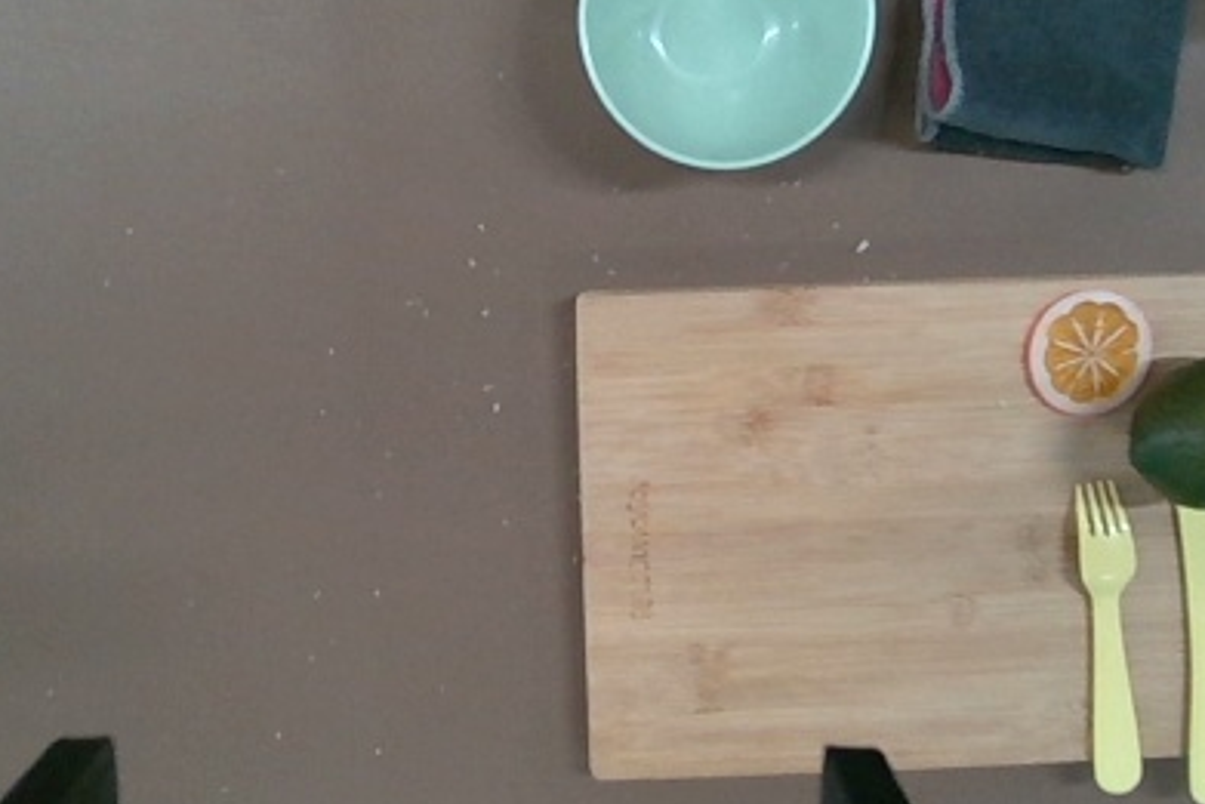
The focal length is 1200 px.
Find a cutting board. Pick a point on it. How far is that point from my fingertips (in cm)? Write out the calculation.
Where the fingertips would meet: pixel (480, 775), depth ≈ 16.4 cm
Cutting board: pixel (830, 475), depth ≈ 55.2 cm
Forward = object depth - fingertip depth = 55.2 - 16.4 = 38.8 cm
Right of the fingertips ≈ 13.6 cm
Down from the fingertips ≈ 0.3 cm
Total distance = √(forward² + right² + down²) = √(38.8² + 13.6² + 0.3²) = 41.1 cm
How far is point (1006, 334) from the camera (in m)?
0.540
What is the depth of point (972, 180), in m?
0.543
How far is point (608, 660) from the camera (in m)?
0.568
